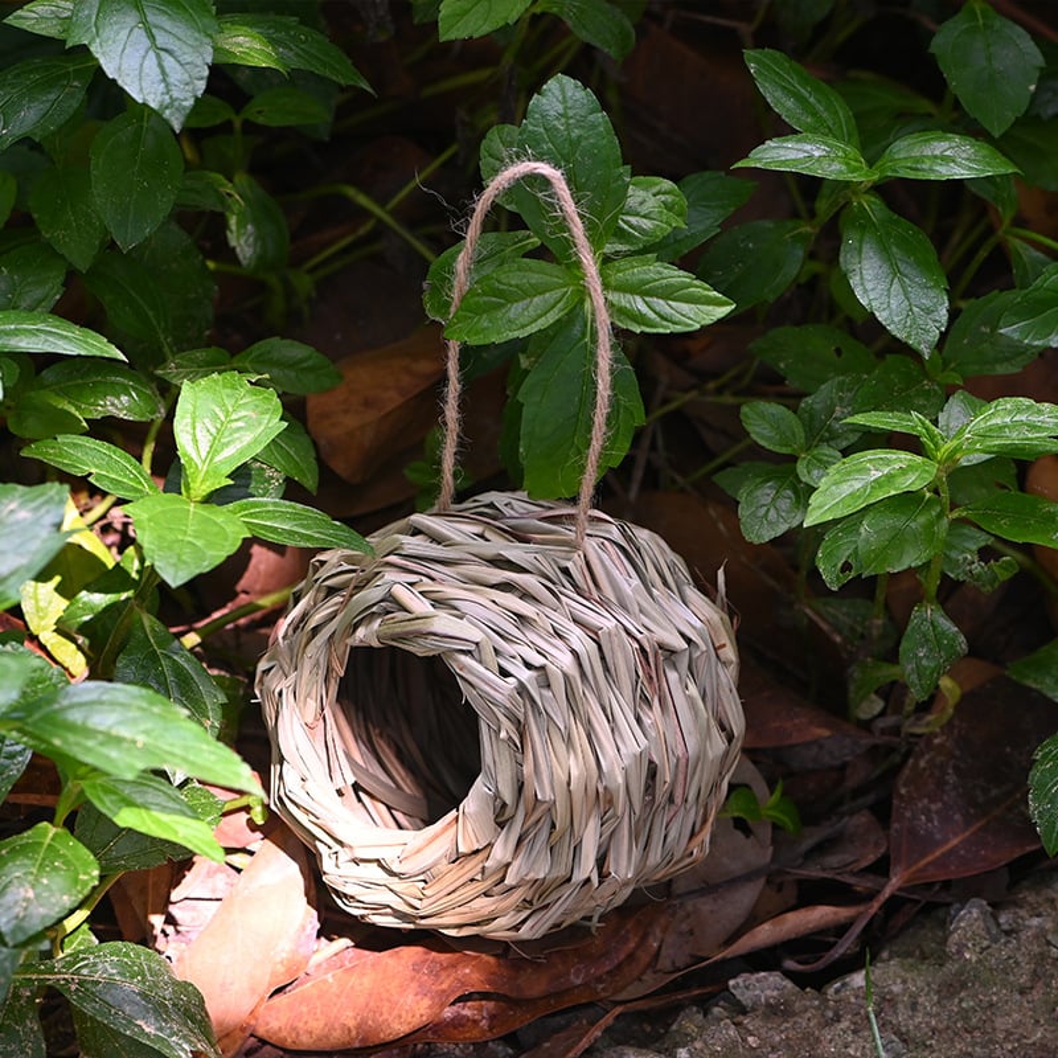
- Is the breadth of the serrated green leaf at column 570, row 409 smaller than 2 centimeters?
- Nope
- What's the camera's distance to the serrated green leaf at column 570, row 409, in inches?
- Approximately 20.7 inches
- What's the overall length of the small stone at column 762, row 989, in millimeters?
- Approximately 19 millimeters
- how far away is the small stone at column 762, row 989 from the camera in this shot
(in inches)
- Approximately 21.8 inches
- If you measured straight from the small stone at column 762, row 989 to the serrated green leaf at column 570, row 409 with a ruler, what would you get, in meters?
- Approximately 0.165 meters
